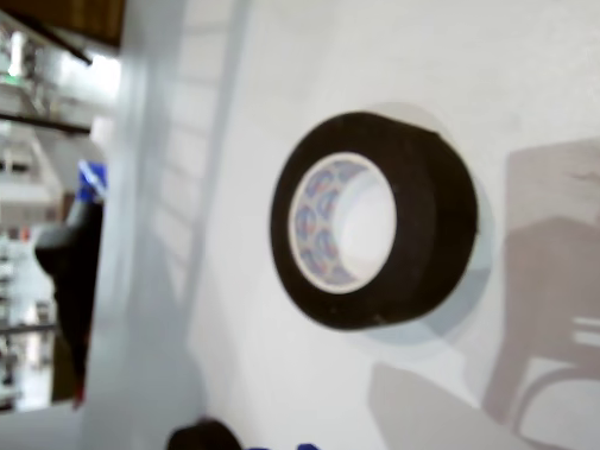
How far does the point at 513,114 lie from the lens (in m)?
0.090

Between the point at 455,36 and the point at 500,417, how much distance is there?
12.0 centimetres

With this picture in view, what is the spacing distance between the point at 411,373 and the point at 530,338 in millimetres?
41

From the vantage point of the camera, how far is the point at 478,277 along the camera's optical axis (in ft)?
0.318

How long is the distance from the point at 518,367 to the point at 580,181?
5.4cm

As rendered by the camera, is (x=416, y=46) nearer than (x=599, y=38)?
No

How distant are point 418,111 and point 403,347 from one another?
8.7 centimetres

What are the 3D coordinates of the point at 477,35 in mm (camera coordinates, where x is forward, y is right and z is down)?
(95, 53, -57)

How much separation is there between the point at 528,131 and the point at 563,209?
0.023m

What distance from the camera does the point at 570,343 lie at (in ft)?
0.270

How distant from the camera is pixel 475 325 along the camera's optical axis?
9.8 cm

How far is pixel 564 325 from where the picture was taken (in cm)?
8.3

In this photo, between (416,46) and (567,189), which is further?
(416,46)

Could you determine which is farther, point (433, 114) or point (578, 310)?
point (433, 114)

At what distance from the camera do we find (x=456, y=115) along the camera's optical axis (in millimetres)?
100

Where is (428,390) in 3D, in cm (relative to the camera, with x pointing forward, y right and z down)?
(10.8, 4.6, 6.0)

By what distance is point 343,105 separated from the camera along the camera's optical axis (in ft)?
0.419

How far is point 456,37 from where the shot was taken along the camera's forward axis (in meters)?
0.099

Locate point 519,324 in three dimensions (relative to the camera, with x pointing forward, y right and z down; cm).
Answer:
(9.0, 6.3, 2.9)

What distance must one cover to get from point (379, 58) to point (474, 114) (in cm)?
4.3

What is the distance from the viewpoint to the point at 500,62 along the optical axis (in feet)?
0.299
